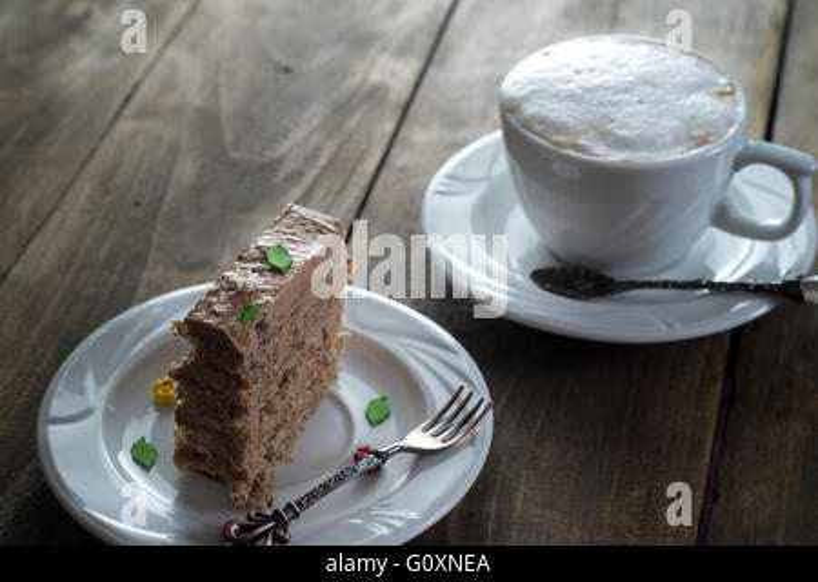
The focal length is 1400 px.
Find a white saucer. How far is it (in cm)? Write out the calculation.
Position in the image: (326, 446)
Opposite edges: (39, 439), (489, 424)
Size in pixels = √((489 - 39)² + (439 - 424)²) = 450 px
Real size ≈ 16.9 cm
Depth = focal length · real size / size in pixels = 1400 · 16.9 / 450 = 52.6 cm
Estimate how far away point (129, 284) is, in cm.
62.1
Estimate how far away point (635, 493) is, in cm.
52.5
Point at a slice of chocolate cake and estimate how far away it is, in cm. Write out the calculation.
Position in the image: (262, 353)
Opposite edges: (219, 477), (309, 211)
Size in pixels = √((309 - 219)² + (477 - 211)²) = 281 px
Real size ≈ 10.3 cm
Depth = focal length · real size / size in pixels = 1400 · 10.3 / 281 = 51.3 cm
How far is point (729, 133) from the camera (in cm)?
57.3
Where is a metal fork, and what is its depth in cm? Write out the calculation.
Position in the image: (411, 442)
Opposite edges: (226, 544), (489, 401)
Size in pixels = √((489 - 226)² + (544 - 401)²) = 299 px
Real size ≈ 11.1 cm
Depth = focal length · real size / size in pixels = 1400 · 11.1 / 299 = 52.0 cm
